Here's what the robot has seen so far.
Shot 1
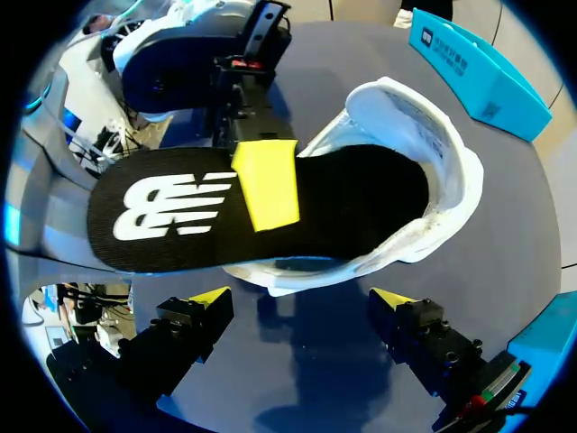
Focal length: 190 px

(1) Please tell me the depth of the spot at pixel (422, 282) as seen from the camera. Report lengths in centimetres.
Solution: 17.0 centimeters
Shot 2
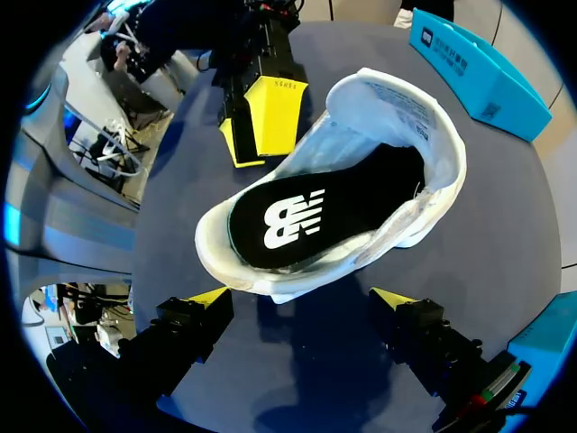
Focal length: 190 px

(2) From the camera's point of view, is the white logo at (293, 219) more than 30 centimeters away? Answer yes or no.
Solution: no
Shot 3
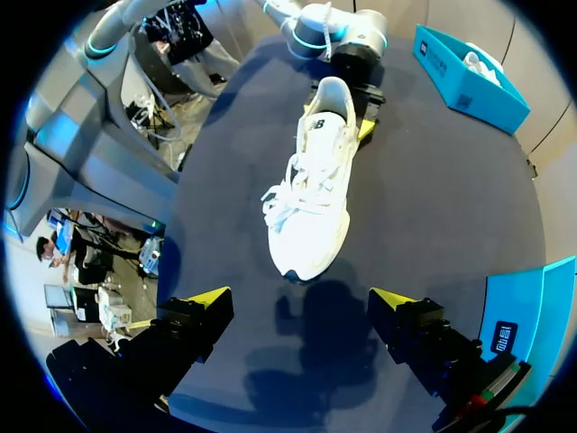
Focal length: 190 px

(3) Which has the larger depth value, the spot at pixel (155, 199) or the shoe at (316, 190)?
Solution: the spot at pixel (155, 199)
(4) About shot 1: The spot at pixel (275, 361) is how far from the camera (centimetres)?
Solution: 17.1 centimeters
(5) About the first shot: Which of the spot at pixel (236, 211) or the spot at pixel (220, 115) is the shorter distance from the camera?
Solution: the spot at pixel (236, 211)
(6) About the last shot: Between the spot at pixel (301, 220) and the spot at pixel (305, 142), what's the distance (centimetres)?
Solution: 11.7 centimeters
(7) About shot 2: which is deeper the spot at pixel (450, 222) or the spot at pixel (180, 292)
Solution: the spot at pixel (180, 292)
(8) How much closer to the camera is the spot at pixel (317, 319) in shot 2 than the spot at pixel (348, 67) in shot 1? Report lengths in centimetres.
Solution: 10.0 centimeters
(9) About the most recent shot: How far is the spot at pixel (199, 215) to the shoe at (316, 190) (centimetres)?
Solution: 23.9 centimeters
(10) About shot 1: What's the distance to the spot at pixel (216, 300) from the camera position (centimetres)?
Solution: 8.5 centimeters
